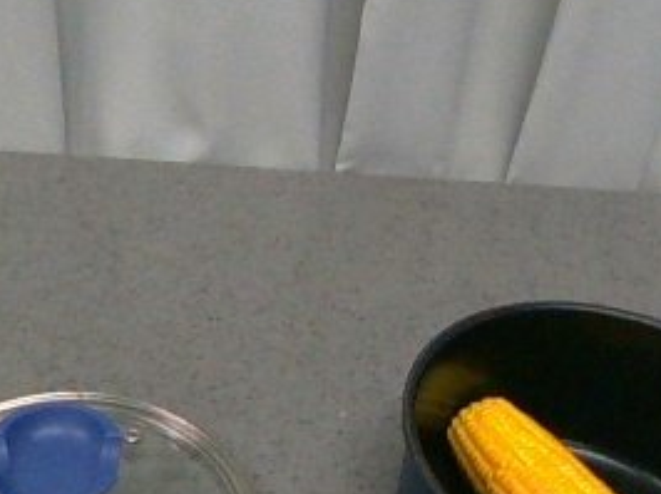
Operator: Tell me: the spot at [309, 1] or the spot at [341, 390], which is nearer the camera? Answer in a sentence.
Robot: The spot at [341, 390] is in front.
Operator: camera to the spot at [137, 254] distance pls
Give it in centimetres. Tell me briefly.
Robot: Approximately 61.3 centimetres.
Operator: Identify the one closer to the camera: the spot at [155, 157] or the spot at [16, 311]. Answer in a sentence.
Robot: That's the spot at [16, 311].
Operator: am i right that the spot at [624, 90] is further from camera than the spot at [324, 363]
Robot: yes
